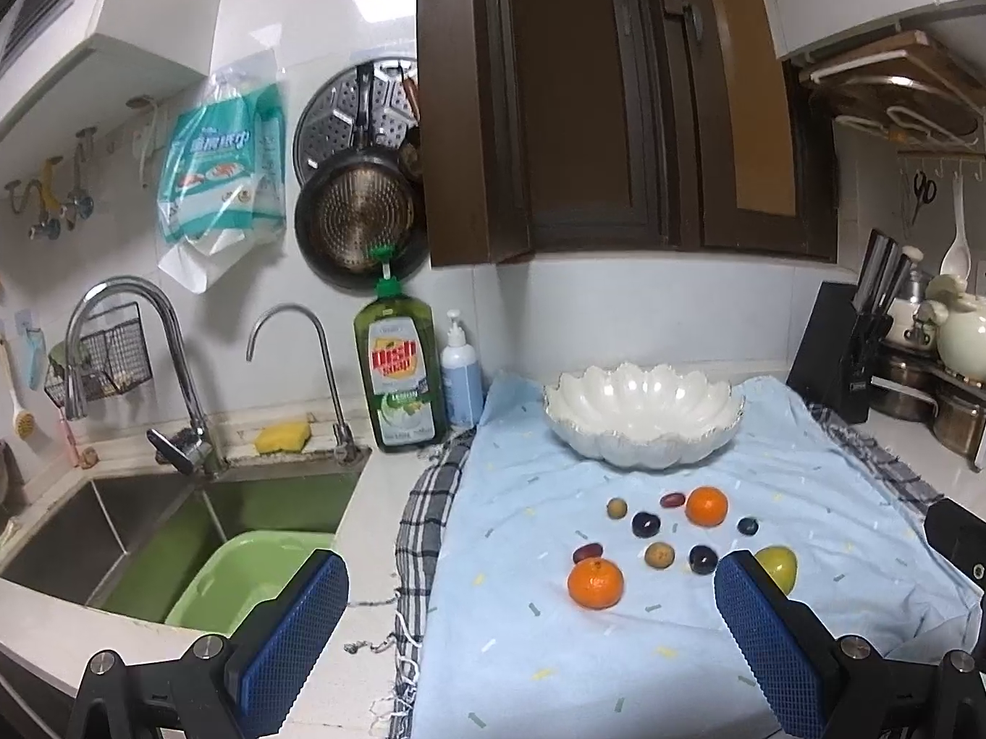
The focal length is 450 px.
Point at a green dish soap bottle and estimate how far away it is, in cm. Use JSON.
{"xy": [393, 327], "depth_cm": 56.1}
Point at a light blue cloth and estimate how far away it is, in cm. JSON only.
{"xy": [554, 713], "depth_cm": 25.5}
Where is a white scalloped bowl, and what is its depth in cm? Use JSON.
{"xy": [646, 419], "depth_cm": 66.7}
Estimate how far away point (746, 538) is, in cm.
40.5
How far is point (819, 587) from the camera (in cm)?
32.5
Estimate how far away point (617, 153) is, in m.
0.726
